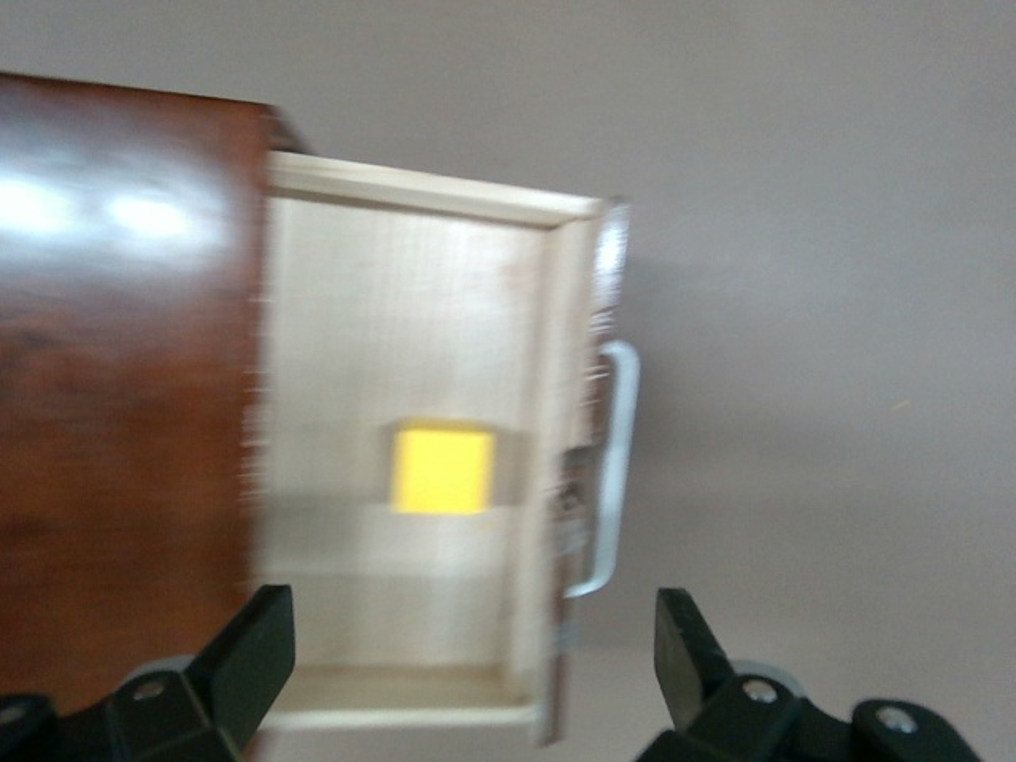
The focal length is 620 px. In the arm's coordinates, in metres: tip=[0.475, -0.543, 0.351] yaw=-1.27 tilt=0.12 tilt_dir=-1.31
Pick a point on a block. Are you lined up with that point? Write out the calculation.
Block: pixel (442, 469)
Where the gripper would land: (454, 464)
Offset right in the picture ≈ -0.007 m
Offset up in the picture ≈ -0.002 m
Picture right, in the arm's axes = (cos(yaw), sin(yaw)) = (cos(-1.27), sin(-1.27)) = (0.296, -0.955)
Picture up, in the arm's axes = (-sin(yaw), cos(yaw)) = (0.955, 0.296)
Move = offset right * picture right + offset up * picture up = -0.007 * (0.296, -0.955) + (-0.002) * (0.955, 0.296) = (-0.004, 0.006) m
Target = tip + move = (0.475, -0.543) + (-0.004, 0.006) = (0.471, -0.537) m
Distance to move = sqrt((-0.004)^2 + 0.006^2) = 0.007 m
Lined up (within 0.02 m)? 0.007 < 0.02, so yes
